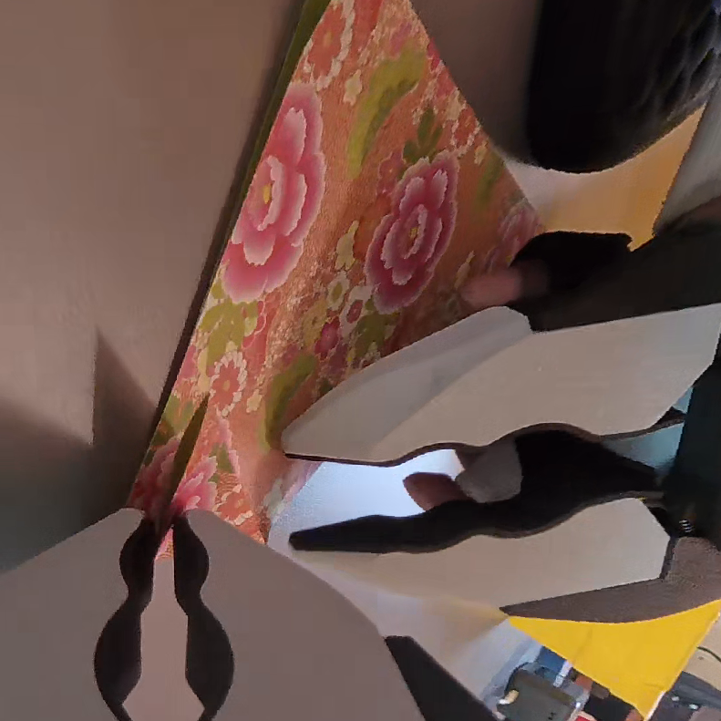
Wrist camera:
Guess how far the surface at (538, 483) is from the lens. Round it. Spell it out.
Answer:
Eight inches.
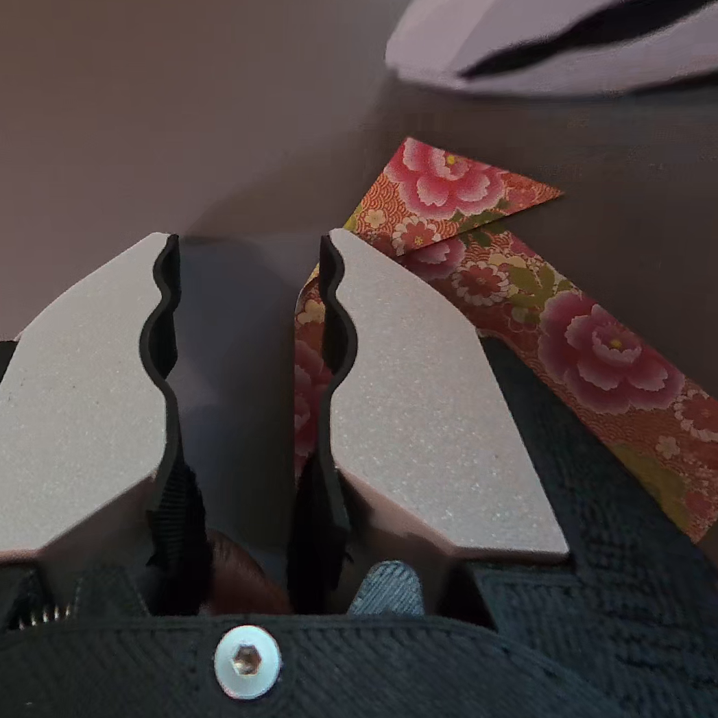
Guess how far the surface at (653, 392) is from the lens. Round it. Spell it out.
Answer:
Six inches.
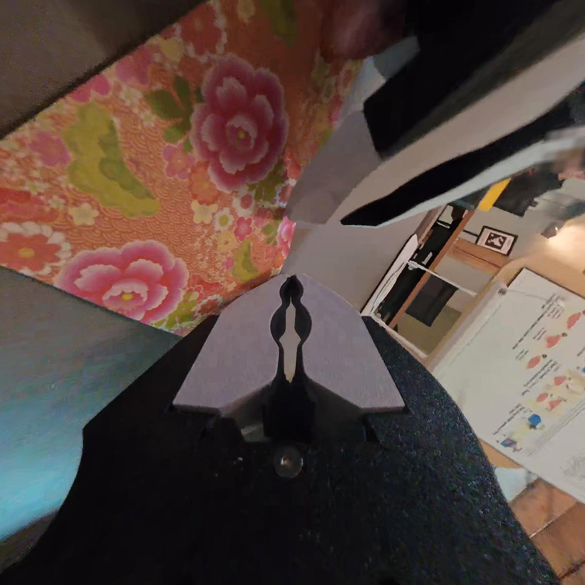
Guess how far the surface at (268, 241) is from the lens. Round it. Spell it out.
Answer:
Four inches.
